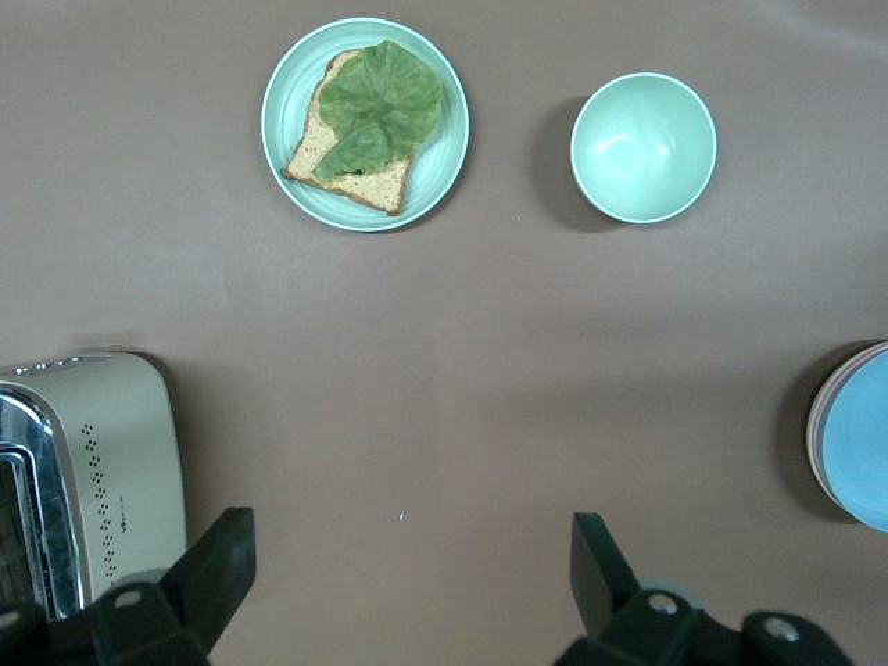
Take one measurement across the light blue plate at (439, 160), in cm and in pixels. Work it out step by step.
Physical size ≈ 20.0 cm
Edges: (261, 124), (468, 124)
Size in the image = 468 - 261 = 207 px
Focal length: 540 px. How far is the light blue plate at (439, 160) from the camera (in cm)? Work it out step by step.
Distance = focal length * physical size / size in the image = 540 * 20.0 / 207 = 52.2 cm
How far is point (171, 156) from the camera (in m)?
0.538
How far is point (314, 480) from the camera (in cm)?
57.4
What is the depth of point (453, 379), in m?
0.565
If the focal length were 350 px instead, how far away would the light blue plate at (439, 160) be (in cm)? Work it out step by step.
Distance = focal length * physical size / size in the image = 350 * 20.0 / 207 = 33.8 cm
